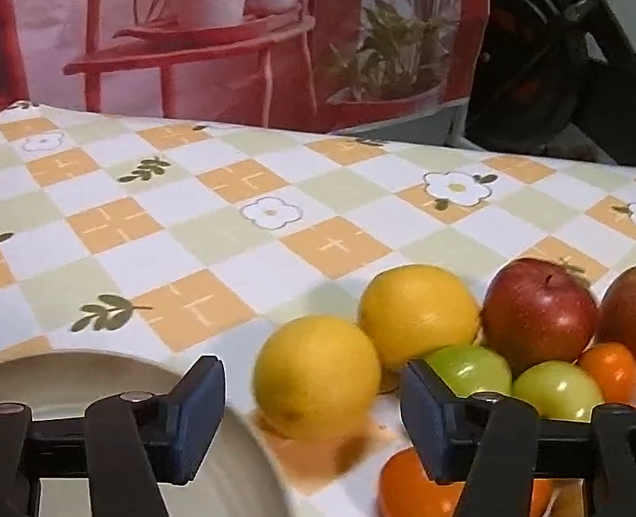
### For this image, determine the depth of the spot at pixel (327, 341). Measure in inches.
around 9.9 inches

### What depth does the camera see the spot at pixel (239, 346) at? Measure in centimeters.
around 31.6 centimeters

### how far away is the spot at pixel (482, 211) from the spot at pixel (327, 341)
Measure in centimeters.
around 23.9 centimeters

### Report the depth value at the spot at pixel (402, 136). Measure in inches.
around 52.0 inches

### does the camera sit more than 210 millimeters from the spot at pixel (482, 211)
yes

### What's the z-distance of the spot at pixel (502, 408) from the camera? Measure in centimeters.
around 10.0 centimeters

